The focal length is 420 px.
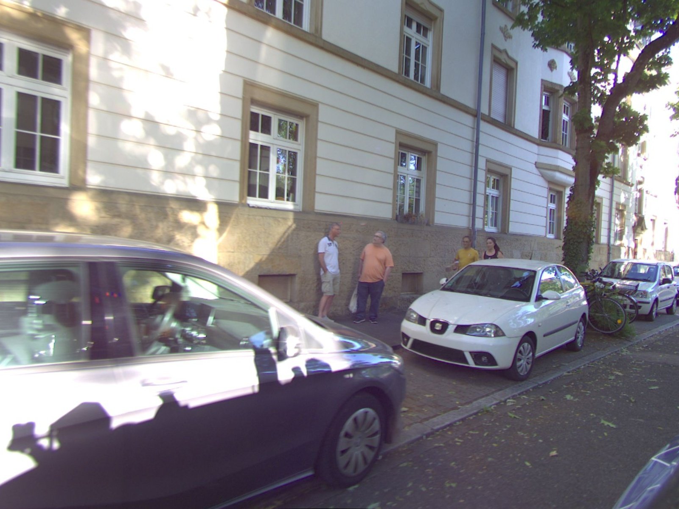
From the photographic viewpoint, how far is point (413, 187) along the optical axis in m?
10.3

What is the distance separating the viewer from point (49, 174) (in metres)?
5.25

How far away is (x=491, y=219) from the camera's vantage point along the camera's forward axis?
502 inches

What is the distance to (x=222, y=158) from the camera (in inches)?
261

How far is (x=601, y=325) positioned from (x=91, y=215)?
9113 millimetres

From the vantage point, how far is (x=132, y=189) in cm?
573

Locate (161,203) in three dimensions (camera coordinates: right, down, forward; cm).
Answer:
(-255, -71, 596)

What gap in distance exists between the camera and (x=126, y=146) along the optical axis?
5.68 metres

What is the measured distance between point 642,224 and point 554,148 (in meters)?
11.4

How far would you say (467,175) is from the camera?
37.2 ft

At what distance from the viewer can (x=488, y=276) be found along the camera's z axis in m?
7.26

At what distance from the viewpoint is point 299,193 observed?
313 inches

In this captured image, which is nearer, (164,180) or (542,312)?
(542,312)

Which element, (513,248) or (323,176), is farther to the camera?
(513,248)

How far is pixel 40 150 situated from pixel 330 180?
4666 mm

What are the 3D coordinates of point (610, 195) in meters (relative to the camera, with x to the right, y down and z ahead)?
(12.08, -2.53, 19.15)

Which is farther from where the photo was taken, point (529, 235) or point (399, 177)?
point (529, 235)

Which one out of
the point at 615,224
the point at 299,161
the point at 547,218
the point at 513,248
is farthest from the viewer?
the point at 615,224

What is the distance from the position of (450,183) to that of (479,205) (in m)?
1.53

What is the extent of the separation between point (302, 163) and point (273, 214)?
1.26m

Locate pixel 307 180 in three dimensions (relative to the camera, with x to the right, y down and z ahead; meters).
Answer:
(-0.60, -1.33, 7.83)

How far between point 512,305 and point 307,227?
379cm

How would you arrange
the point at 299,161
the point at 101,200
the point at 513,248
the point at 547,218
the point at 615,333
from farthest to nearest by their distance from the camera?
1. the point at 547,218
2. the point at 513,248
3. the point at 615,333
4. the point at 299,161
5. the point at 101,200
